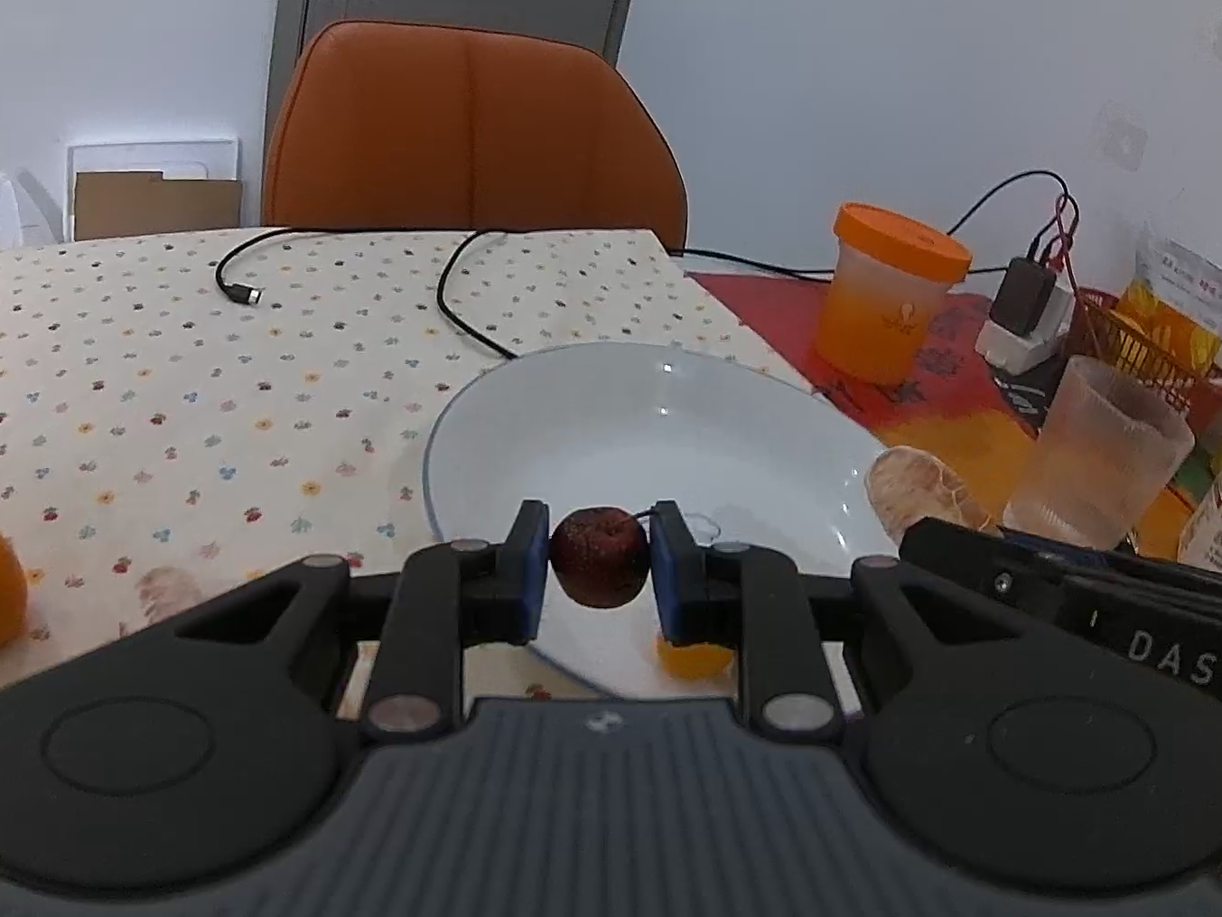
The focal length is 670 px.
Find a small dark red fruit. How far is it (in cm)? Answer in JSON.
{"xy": [597, 547], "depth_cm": 13.0}
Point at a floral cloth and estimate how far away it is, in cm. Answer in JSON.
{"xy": [160, 441], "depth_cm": 23.8}
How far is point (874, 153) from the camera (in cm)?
95.7
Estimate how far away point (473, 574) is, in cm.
10.1
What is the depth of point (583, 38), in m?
1.597
